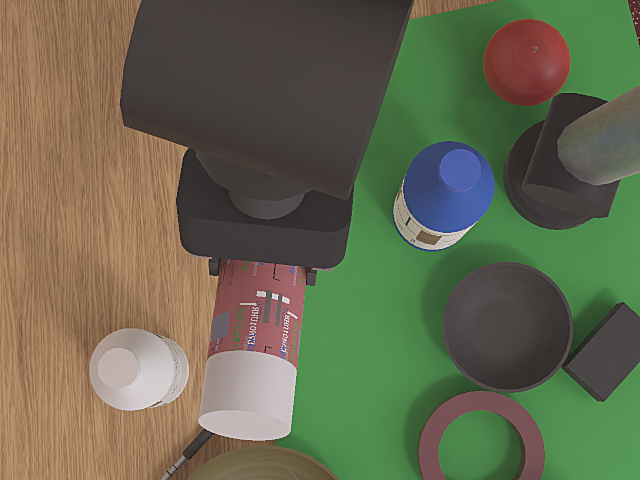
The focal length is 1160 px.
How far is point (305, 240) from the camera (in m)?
0.70
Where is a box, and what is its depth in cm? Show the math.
Pixel: (606, 353)
Edge pixels: (590, 333), (631, 370)
Size in the image = sqrt((631 - 590)^2 + (370 - 333)^2) = 55 px
True size ≈ 4.8 cm
Distance = focal length * true size / size in the image = 1160 * 4.8 / 55 = 101.2 cm
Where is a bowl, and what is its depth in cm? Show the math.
Pixel: (507, 327)
Edge pixels: (442, 327), (572, 327)
Size in the image = 572 - 442 = 130 px
True size ≈ 11.4 cm
Distance = focal length * true size / size in the image = 1160 * 11.4 / 130 = 101.7 cm
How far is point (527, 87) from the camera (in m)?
1.01
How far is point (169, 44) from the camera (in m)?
0.54
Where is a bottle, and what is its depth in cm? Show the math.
Pixel: (138, 369)
Edge pixels: (139, 329), (139, 409)
Size in the image = 409 - 329 = 80 px
True size ≈ 6.2 cm
Distance = focal length * true size / size in the image = 1160 * 6.2 / 80 = 89.9 cm
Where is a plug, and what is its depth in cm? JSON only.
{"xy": [188, 452], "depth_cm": 102.1}
